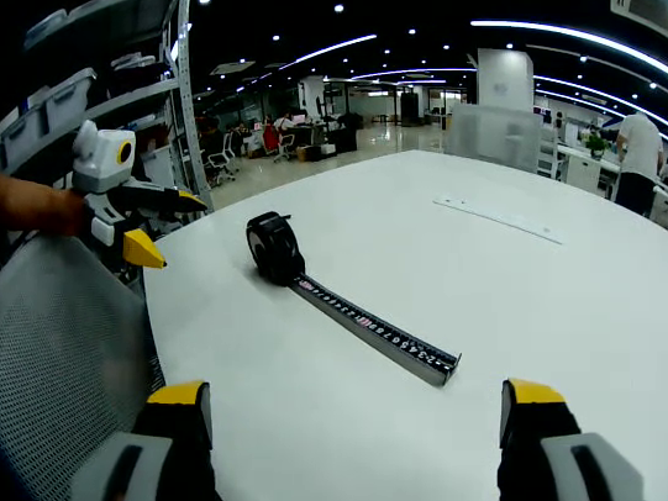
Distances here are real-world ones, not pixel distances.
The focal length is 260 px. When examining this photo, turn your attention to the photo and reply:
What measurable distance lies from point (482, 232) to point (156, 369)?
540 mm

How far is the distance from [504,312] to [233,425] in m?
0.302

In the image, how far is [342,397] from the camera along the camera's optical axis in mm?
196

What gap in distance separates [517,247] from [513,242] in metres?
0.017

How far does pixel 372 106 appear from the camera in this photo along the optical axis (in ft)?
18.130

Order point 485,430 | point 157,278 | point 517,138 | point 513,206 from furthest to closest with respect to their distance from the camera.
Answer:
point 517,138 > point 513,206 > point 157,278 > point 485,430

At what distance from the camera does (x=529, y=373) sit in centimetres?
17.4

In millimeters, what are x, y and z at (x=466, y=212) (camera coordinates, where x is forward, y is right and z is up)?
(485, 270, 80)

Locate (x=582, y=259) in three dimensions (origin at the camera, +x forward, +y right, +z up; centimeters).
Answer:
(29.9, 42.6, -1.0)

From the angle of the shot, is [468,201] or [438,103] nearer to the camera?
[468,201]

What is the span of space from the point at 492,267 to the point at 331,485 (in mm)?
332

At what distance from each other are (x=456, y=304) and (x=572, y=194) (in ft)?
2.465

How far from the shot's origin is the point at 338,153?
4.809 metres

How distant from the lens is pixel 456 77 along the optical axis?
4.800 metres

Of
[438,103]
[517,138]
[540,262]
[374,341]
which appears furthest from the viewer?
[438,103]

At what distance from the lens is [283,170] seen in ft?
13.491

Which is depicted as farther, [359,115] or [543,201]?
[359,115]

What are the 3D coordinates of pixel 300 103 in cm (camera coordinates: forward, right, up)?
(571.8, -89.4, 365.3)

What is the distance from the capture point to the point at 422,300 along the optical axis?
0.286 meters

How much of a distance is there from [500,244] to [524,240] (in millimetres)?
62

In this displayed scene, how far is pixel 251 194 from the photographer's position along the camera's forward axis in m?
3.250

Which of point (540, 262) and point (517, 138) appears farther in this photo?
point (517, 138)

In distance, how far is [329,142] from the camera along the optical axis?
474.9cm
